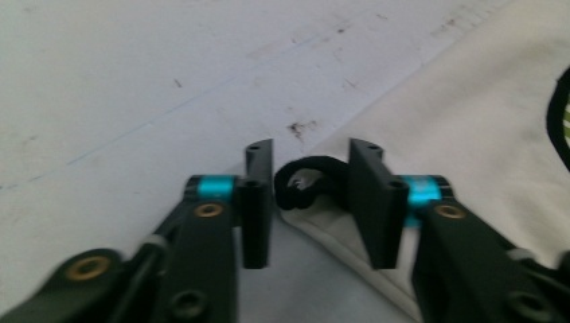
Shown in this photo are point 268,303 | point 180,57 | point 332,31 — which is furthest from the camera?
point 332,31

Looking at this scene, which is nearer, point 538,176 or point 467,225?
point 467,225

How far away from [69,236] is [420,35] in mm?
197

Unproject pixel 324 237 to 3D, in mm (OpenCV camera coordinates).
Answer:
(14, 28, 106)

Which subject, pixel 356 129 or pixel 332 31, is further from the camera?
pixel 332 31

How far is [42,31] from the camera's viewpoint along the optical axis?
14.3 centimetres

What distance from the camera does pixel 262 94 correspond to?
13.7 cm

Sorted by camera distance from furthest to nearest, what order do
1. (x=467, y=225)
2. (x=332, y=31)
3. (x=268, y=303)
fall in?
(x=332, y=31)
(x=268, y=303)
(x=467, y=225)

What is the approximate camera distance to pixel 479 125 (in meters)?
0.141

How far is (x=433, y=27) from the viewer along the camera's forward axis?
178 millimetres

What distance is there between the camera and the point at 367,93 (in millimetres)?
144

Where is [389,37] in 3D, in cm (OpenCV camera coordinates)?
(6.0, -7.2, 16.9)

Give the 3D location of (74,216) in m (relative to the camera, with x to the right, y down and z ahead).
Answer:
(-0.073, 0.019, 0.101)

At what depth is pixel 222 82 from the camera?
13.8 centimetres

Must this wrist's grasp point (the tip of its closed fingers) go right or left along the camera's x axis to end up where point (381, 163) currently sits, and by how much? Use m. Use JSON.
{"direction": "right", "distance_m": 0.018}

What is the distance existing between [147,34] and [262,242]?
13.1 centimetres

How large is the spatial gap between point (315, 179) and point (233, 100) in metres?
0.060

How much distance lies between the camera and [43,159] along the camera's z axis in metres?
0.110

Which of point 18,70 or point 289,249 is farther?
point 18,70

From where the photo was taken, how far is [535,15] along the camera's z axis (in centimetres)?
19.7

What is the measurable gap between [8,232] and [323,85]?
13.5 centimetres

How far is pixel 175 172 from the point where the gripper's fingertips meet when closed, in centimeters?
5.2

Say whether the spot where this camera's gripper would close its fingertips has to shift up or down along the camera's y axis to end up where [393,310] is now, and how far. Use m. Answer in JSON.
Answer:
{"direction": "down", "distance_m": 0.047}

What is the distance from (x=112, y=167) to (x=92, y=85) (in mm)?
45

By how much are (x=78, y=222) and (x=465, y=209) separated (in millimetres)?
119

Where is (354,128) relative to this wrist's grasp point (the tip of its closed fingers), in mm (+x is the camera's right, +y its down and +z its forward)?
(21, -17, 21)

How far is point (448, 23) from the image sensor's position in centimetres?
18.2
